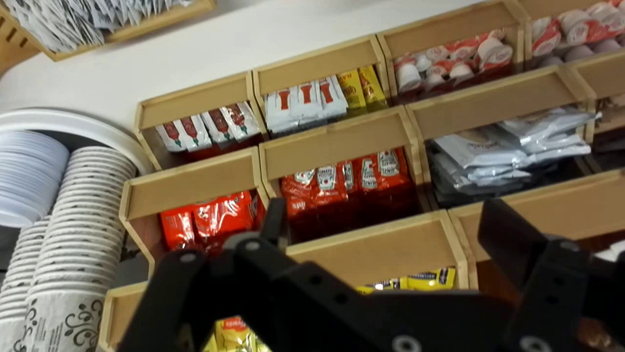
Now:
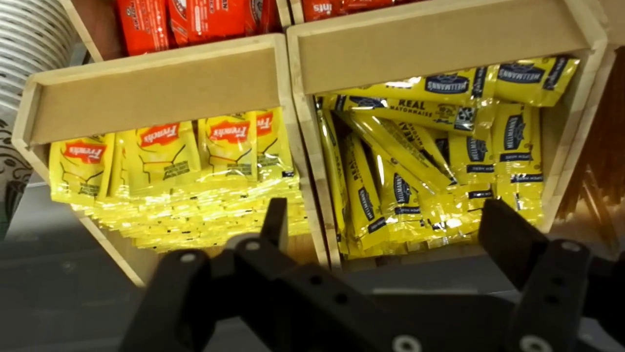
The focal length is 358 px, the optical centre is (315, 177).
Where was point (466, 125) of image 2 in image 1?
hidden
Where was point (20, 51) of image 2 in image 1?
[93, 246]
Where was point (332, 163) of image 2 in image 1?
hidden
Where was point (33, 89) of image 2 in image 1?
[110, 302]
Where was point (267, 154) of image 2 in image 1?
hidden
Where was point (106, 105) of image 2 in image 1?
hidden
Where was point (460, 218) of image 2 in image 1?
out of view
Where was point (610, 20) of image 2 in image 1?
[469, 243]
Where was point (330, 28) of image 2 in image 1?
[296, 251]
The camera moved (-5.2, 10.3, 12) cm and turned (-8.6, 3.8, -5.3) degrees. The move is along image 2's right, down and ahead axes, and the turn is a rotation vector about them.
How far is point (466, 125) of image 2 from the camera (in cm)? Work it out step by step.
In image 1: hidden, so can't triangulate
Depth by eye ≈ 22.7 cm
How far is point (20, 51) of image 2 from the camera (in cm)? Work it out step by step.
In image 1: (93, 246)
Lens distortion: small
With the camera's turn undone = (93, 246) rotated by (8.6, -3.8, 5.3) degrees = (59, 171)
Shift in y = 171 − 51 = 120 px
Pixels from centre = 171 − 177 = -6 px
Depth = (focal length × move down − pixels from centre × move ahead) / shift = (358 × 10.3 − (-6) × 12) / 120 = (3687.4 − (-72)) / 120 = 3759.4 / 120 = 31.3 cm
